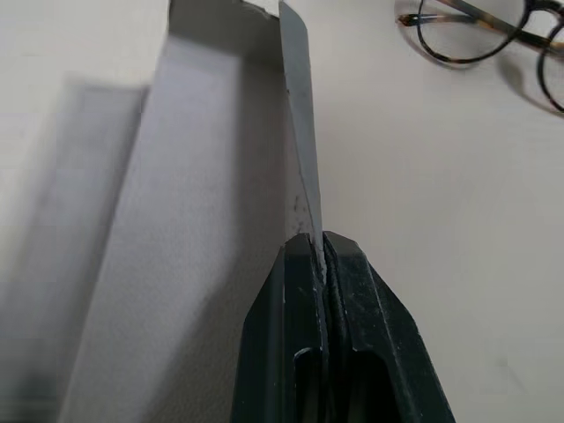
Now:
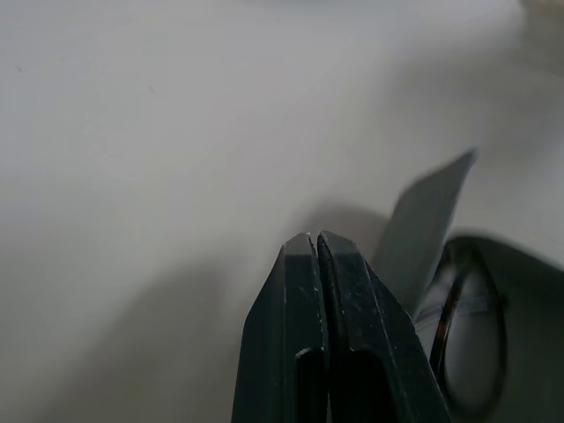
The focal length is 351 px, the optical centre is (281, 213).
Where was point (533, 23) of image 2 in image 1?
out of view
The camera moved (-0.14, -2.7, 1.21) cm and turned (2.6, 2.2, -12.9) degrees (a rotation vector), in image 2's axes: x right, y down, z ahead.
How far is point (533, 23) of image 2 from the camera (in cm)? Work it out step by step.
Same point in image 1: out of view, so can't triangulate
Estimated depth ~ 23.7 cm
